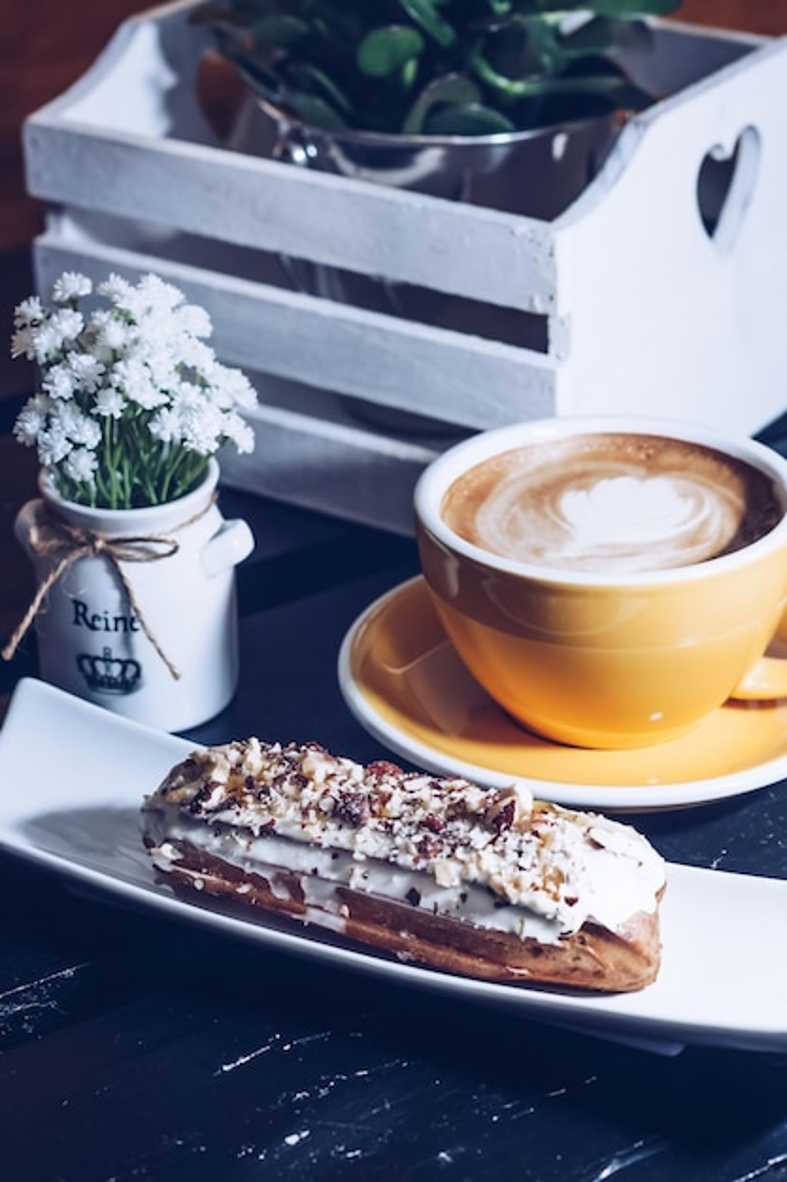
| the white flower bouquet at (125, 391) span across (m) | 0.07 |
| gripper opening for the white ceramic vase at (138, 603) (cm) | 7 |
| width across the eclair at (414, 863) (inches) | 2 |
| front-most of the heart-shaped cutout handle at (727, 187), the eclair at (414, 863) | eclair |
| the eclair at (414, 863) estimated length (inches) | 5 |
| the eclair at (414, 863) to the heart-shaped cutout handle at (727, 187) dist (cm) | 37 |
